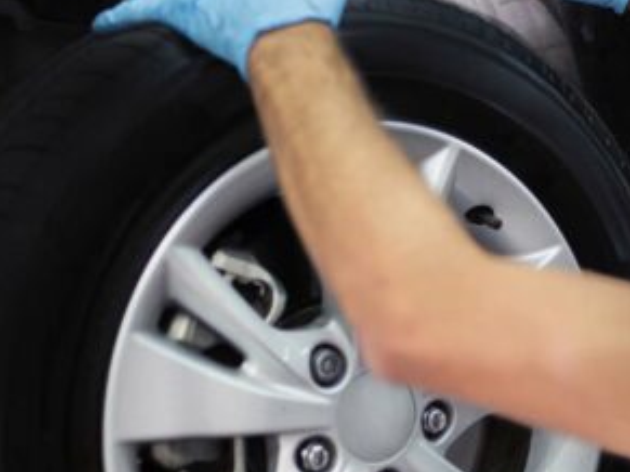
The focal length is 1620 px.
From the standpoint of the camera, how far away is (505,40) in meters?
1.58

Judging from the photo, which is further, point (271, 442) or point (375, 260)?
point (271, 442)

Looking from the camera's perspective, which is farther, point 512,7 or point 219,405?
point 512,7

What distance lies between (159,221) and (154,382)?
5.5 inches

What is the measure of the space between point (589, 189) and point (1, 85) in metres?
0.64

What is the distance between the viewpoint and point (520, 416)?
1.06 metres

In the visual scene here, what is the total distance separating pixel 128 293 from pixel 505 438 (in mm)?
466

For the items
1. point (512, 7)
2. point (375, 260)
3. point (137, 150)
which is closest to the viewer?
point (375, 260)

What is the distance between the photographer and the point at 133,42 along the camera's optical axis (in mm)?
1476

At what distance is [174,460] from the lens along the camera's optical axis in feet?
5.07

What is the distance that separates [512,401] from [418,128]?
0.53 meters

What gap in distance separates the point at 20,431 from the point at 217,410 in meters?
0.17

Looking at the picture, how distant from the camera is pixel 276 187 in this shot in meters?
1.54

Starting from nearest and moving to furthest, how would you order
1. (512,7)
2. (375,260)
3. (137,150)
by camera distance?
(375,260) → (137,150) → (512,7)

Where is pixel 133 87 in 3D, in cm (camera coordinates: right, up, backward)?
(-16, 13, -144)

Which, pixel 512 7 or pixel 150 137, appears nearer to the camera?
pixel 150 137

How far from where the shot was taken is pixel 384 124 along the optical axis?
1506mm

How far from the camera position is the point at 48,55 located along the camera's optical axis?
5.91 feet

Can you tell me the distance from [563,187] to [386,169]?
1.56 ft

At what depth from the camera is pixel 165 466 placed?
61.2 inches

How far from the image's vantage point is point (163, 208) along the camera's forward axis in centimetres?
146

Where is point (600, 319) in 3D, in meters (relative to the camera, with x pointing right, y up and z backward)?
(0.18, -0.05, -0.99)

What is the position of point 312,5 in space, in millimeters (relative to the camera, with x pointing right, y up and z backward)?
(-2, 201, -1416)
